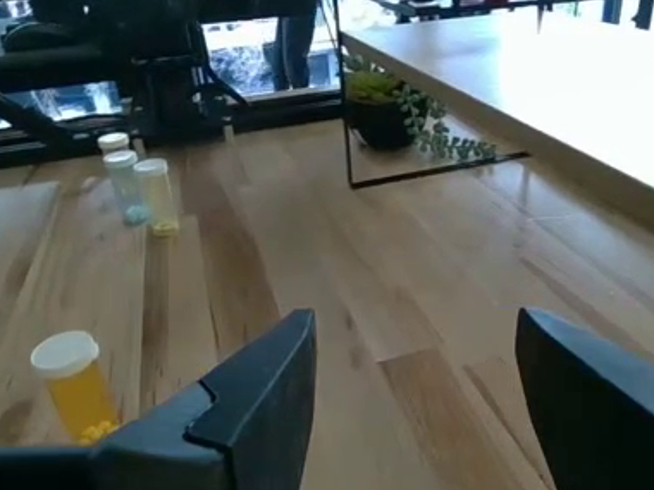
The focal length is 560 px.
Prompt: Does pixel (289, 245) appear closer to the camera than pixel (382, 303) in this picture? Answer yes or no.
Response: No

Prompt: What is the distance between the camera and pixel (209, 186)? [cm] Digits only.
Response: 57.5

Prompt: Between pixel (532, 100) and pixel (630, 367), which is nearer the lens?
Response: pixel (630, 367)

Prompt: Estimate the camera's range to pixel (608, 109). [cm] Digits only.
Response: 23.6

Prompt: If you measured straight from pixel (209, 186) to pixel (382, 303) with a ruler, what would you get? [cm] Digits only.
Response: 27.3

